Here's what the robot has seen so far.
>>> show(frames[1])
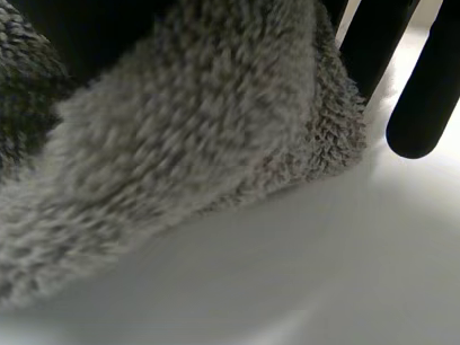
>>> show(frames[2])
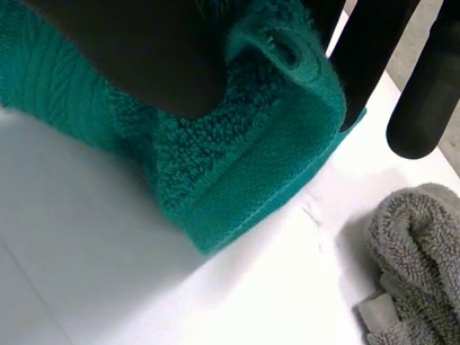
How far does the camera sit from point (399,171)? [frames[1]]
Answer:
The distance between the lens and point (399,171) is 7.5 inches.
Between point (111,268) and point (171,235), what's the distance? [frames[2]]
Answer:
From point (111,268) to point (171,235) it is 1.2 inches.
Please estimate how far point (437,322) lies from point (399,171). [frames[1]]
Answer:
The direct distance between point (437,322) and point (399,171) works out to 3.4 inches.
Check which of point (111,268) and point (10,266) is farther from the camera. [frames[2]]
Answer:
As for point (111,268) and point (10,266), the farther away is point (111,268).
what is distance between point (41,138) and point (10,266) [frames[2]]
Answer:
The direct distance between point (41,138) and point (10,266) works out to 1.9 inches.
